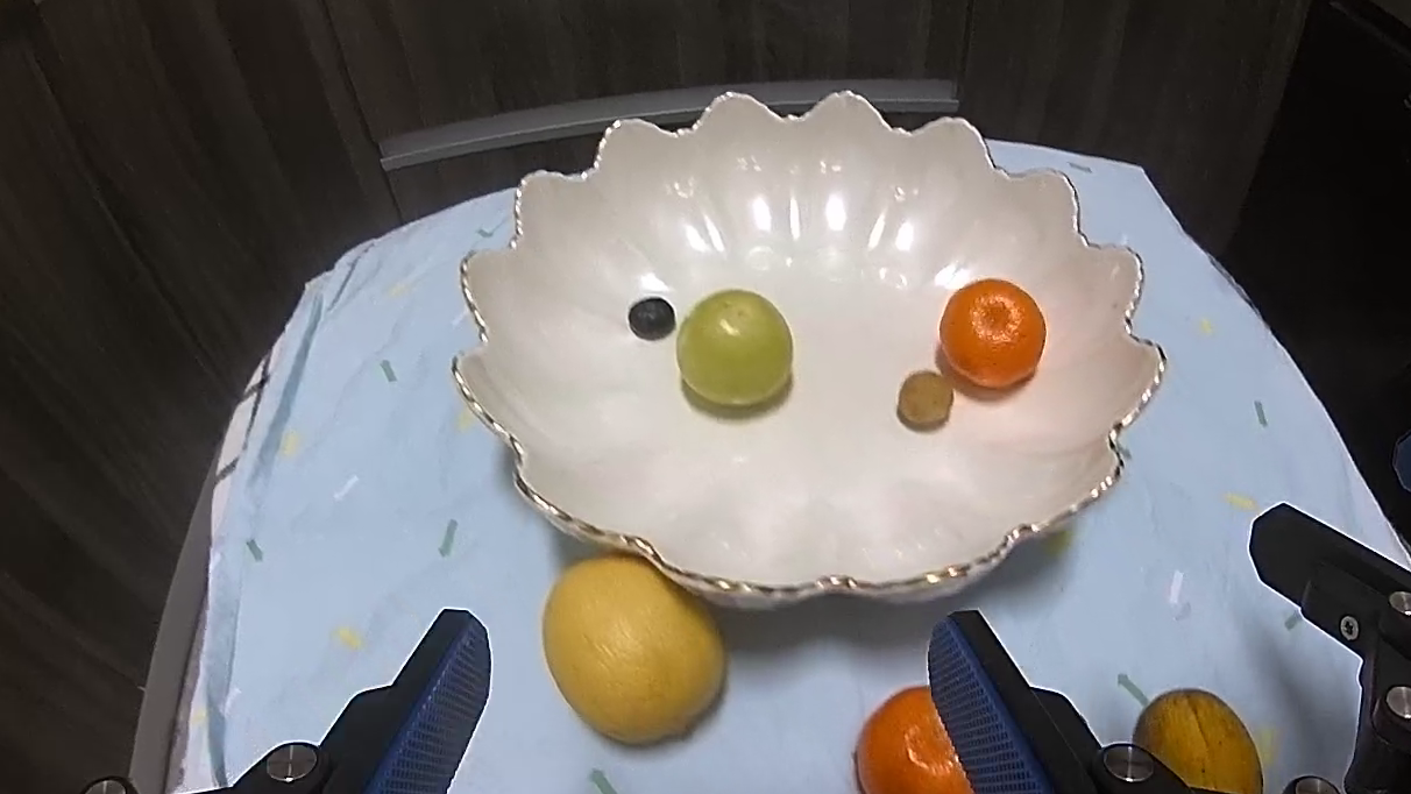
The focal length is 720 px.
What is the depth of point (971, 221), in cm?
33.5
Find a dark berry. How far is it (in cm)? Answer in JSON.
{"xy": [651, 317], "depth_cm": 32.9}
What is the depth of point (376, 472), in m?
0.30
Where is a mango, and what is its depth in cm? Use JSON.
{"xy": [1199, 739], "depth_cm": 17.9}
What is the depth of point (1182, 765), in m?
0.17
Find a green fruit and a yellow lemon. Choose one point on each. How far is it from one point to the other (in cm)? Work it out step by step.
Green fruit: pixel (732, 349), depth ≈ 27.9 cm
Yellow lemon: pixel (631, 649), depth ≈ 19.9 cm
Gap across the image ≈ 10.0 cm
Depth gap = 27.9 − 19.9 = 8.0 cm
Total distance = √(gap across the image² + depth gap²) = √(10.0² + 8.0²) = 12.8 cm
